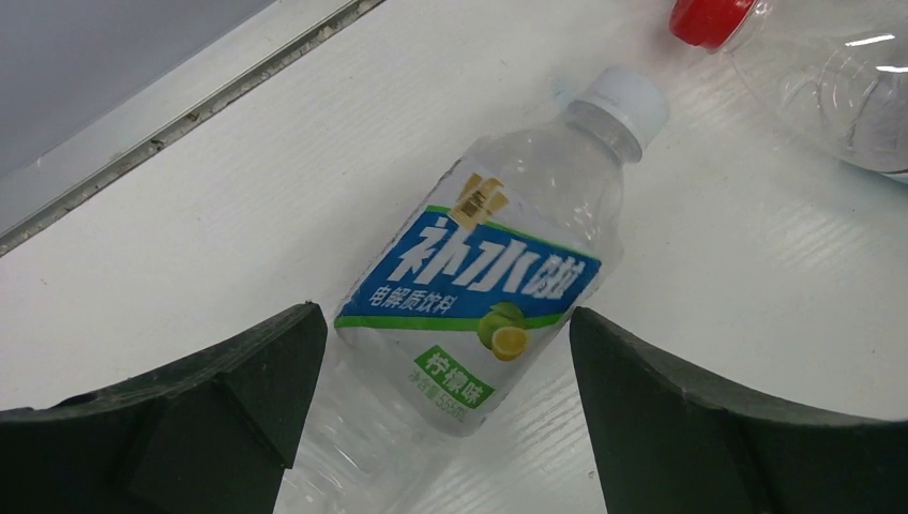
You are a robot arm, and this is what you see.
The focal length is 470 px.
1. which way does the red-capped bottle seen at column 826, row 75 need to move to get to the blue-labelled bottle seen at column 486, row 284? left or right?
[A] right
[B] left
B
2. Using the blue-labelled bottle seen at column 486, row 284 as the origin, is the red-capped bottle seen at column 826, row 75 up or down along the image's vertical axis?
[A] up
[B] down
A
3. i'm wondering: would 8.1 inches forward take the fingertips past the red-capped bottle seen at column 826, row 75?
[A] No
[B] Yes
B
